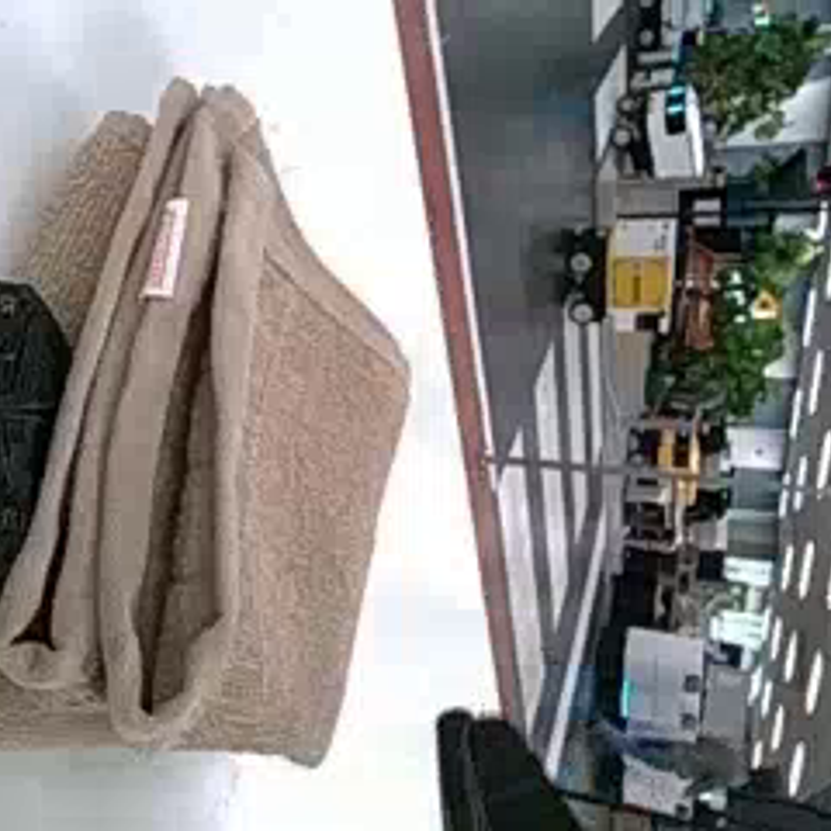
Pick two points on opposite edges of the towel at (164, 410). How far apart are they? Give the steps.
Actual size ≈ 20.0 cm
Endpoints: (91, 743), (234, 94)
Size in pixels = √((234 - 91)² + (743 - 94)²) = 665 px
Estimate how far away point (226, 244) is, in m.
0.203
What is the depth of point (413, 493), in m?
0.492
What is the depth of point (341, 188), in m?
0.374
